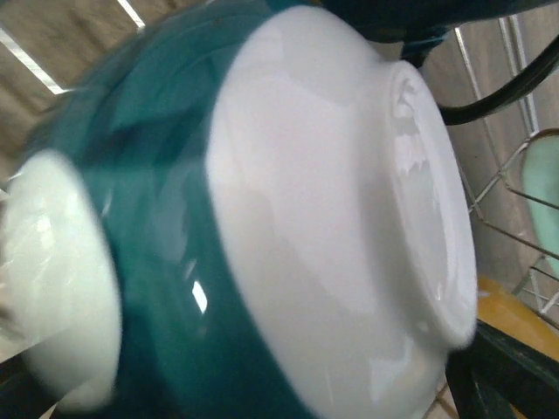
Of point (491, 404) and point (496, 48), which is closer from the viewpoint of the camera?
point (491, 404)

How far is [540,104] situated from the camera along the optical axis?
0.26 m

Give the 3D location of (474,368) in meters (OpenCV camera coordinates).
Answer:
(0.046, 0.037, 0.079)

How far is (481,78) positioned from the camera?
0.22 m

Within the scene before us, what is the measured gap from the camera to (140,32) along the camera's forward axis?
12.0 cm

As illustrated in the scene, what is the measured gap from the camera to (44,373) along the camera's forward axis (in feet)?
0.21

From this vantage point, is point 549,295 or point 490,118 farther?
point 549,295

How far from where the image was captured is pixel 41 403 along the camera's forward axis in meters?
0.06

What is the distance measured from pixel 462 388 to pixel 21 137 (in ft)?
0.49

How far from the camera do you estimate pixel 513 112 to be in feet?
0.81

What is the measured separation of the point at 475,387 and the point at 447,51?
0.19 m

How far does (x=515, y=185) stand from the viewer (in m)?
0.27

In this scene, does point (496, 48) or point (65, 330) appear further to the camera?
point (496, 48)

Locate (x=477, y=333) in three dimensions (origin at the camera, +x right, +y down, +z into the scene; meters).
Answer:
(0.047, 0.029, 0.079)

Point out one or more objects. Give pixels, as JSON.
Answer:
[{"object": "cream-white bowl", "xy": [332, 218]}]

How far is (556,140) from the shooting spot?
0.16 m
